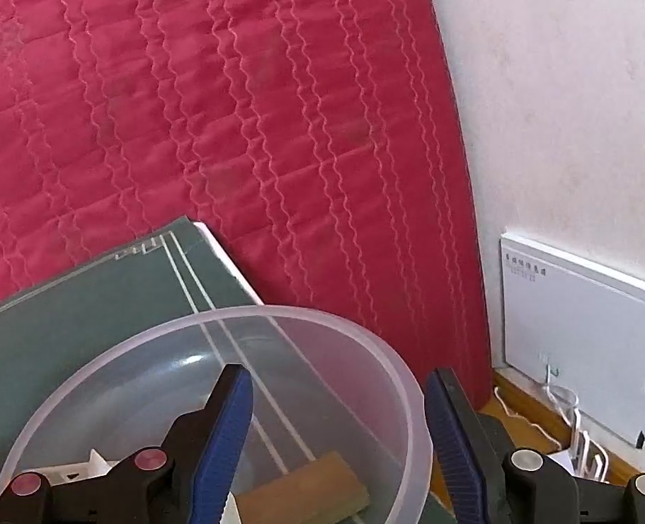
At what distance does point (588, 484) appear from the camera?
0.069 meters

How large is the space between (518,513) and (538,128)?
0.693 m

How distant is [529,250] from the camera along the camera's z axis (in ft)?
2.428

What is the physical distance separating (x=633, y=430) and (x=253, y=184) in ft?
2.599

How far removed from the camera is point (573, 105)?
0.542m

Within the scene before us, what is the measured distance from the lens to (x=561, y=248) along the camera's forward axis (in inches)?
26.77

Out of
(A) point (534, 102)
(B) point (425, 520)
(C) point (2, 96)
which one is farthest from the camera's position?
(A) point (534, 102)

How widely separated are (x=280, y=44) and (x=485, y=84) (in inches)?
14.14

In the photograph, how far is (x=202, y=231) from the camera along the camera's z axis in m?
0.526

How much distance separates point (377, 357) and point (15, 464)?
8.19 inches

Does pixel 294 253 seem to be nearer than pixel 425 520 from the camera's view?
No

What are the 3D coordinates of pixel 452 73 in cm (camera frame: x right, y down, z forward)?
(24.1, -35.2, 73.6)

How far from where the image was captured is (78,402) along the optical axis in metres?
0.231

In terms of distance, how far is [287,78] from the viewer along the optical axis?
0.608 metres

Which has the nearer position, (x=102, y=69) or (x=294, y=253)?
(x=102, y=69)

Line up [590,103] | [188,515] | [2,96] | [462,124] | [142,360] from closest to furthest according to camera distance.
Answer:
[188,515], [142,360], [2,96], [590,103], [462,124]

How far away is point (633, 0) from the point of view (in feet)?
1.205

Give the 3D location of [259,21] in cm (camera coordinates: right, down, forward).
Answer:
(-9.4, -35.0, 56.4)

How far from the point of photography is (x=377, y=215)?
2.380 feet

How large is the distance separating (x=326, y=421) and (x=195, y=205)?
0.460 metres

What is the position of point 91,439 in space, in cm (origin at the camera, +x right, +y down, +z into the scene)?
(-14.1, 10.8, 22.4)

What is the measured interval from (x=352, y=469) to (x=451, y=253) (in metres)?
0.707
